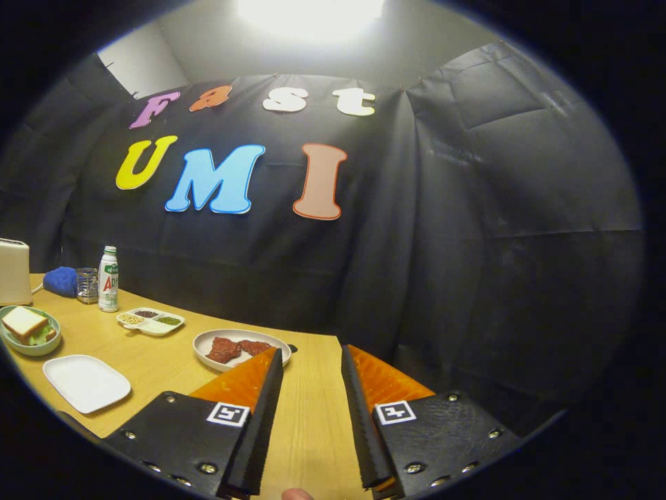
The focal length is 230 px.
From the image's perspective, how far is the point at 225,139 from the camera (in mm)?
696

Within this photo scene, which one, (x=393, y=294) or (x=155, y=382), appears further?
(x=393, y=294)

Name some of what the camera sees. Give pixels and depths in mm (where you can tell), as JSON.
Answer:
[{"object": "empty white rectangular tray", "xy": [85, 382]}, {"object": "wooden table", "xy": [303, 417], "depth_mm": 229}, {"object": "cream toaster", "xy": [6, 270]}, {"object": "pale green bowl", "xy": [38, 350]}]

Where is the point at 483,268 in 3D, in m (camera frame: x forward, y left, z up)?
(0.580, -0.461, -0.057)

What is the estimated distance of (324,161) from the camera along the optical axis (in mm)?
719

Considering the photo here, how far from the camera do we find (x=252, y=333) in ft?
1.533

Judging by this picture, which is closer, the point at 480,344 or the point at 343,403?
the point at 343,403

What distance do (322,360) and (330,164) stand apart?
2.185ft

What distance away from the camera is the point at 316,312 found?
2.263 feet

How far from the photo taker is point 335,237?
2.326 ft

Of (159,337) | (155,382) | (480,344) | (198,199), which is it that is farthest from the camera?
(198,199)

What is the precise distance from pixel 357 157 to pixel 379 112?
0.322 meters

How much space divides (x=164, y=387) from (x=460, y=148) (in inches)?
41.92

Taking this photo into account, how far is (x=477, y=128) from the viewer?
600 millimetres

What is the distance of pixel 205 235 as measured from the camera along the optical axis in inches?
25.72

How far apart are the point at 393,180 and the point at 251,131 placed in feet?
1.841

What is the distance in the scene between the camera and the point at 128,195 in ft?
2.044

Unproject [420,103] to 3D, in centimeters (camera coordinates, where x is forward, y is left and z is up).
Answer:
(75.6, -41.4, 75.0)
